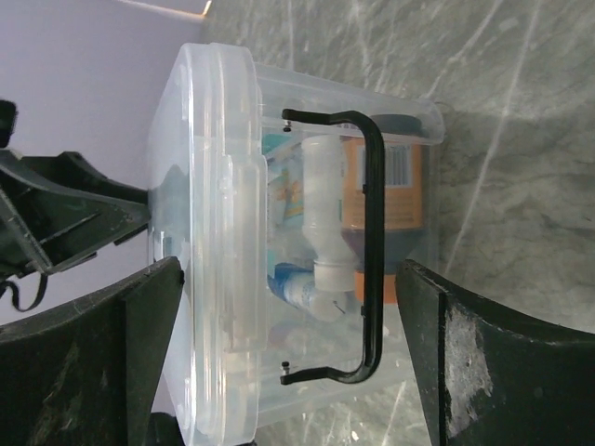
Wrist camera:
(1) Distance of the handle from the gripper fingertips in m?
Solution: 0.039 m
